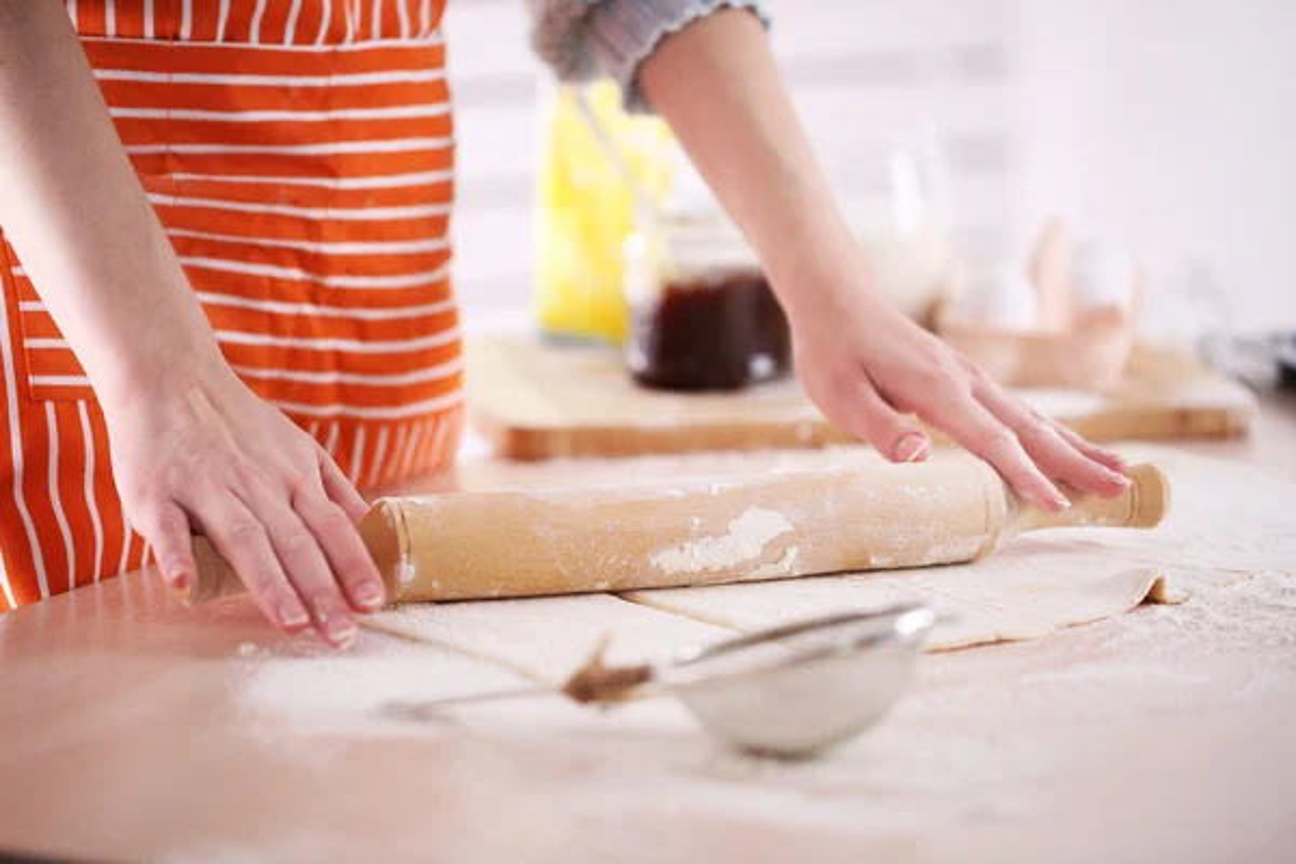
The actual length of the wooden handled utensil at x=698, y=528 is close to 1.4 feet.
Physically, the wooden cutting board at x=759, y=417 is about 1.5 feet in length.
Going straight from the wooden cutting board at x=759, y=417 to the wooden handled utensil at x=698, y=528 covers 1.0 feet.
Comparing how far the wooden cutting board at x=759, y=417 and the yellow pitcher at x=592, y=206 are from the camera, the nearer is the wooden cutting board.
